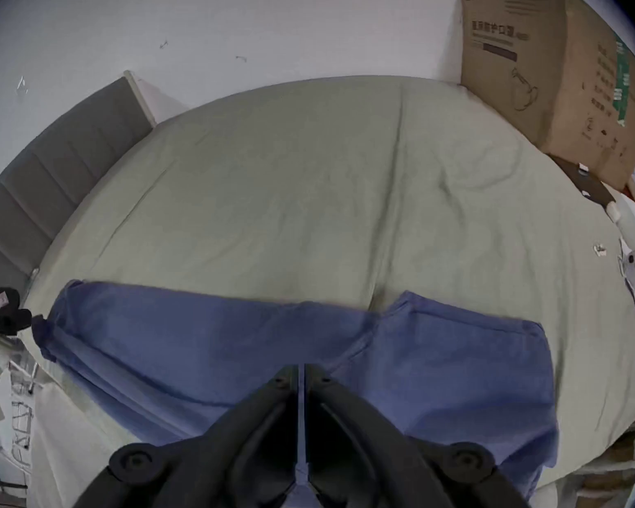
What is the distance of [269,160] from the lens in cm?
38.3

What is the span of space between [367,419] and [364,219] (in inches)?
9.17

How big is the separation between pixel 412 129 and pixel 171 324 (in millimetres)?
522

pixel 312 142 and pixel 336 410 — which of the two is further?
pixel 312 142

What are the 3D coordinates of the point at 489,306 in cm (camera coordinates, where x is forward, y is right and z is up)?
(18.5, 17.0, -4.8)

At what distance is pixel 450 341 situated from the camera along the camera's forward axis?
0.547 feet

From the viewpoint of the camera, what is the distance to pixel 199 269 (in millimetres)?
254

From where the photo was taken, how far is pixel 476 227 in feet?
0.799

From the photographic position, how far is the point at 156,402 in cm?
15.1

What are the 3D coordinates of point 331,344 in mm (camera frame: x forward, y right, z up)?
(181, 12, -74)

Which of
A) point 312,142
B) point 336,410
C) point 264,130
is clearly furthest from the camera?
point 264,130

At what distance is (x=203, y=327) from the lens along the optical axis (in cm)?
20.5

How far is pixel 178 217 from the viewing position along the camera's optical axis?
0.328 m

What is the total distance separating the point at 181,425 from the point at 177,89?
1325 mm

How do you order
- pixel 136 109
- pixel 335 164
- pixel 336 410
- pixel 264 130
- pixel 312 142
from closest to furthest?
pixel 336 410 < pixel 335 164 < pixel 312 142 < pixel 264 130 < pixel 136 109

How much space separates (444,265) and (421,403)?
0.452 ft

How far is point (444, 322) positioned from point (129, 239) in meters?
0.473

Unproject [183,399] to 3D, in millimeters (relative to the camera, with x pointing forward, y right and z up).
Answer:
(158, -119, -130)

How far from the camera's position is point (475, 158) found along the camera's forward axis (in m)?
0.334

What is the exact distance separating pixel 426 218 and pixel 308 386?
0.242m

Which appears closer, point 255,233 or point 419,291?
point 419,291

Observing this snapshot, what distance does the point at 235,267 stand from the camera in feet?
0.819

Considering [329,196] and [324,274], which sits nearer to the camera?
[324,274]
